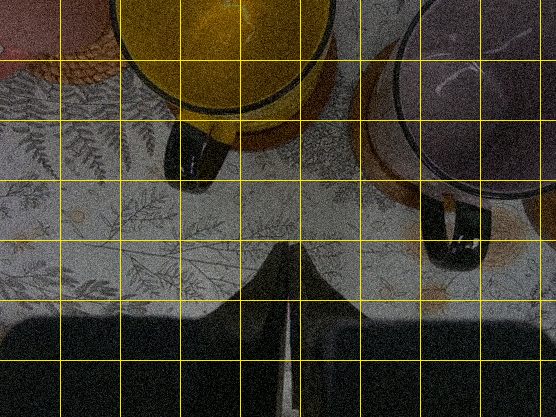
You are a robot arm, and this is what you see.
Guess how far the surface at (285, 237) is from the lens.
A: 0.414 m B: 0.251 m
B
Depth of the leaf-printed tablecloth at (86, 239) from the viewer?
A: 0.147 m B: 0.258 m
B
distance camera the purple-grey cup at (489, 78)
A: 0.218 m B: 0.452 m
A
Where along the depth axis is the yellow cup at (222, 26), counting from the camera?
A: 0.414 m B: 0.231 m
B
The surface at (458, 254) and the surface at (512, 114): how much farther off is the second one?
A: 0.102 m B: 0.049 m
B
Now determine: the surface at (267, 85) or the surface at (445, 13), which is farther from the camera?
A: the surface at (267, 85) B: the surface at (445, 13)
A
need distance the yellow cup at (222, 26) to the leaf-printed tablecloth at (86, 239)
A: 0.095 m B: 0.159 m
B
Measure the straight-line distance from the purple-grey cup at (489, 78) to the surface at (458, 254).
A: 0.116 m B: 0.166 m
A
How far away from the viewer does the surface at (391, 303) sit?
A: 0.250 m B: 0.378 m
A
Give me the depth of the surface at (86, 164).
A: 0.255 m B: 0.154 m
A
